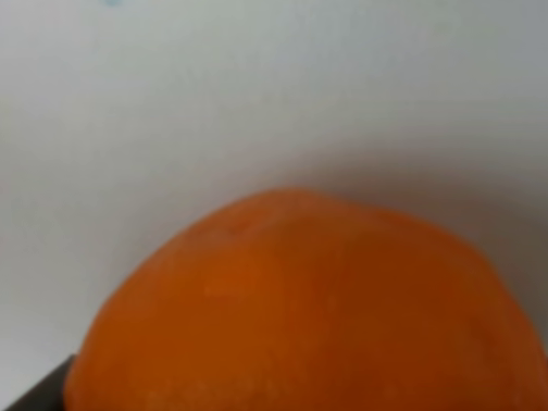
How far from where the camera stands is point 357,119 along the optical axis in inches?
4.21

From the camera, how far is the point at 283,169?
112mm

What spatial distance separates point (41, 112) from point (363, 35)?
0.055 metres

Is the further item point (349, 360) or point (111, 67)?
point (111, 67)

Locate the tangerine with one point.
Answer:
[311, 338]

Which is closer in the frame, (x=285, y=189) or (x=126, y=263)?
(x=285, y=189)

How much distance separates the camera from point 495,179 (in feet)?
0.355

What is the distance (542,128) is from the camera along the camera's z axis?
0.104m

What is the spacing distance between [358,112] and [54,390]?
0.220 ft

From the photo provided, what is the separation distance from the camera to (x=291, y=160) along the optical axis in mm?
111

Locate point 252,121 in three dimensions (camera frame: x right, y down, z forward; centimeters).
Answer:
(-0.4, -1.4, 10.9)

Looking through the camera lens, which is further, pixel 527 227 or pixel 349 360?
pixel 527 227

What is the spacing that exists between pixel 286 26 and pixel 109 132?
0.115 ft

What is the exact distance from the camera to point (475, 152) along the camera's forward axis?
0.350ft

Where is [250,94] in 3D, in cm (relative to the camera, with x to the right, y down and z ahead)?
(-0.4, -1.8, 10.8)

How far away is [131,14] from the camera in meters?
0.105

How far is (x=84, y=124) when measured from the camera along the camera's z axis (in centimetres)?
11.3

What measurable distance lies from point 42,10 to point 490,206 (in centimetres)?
7.9
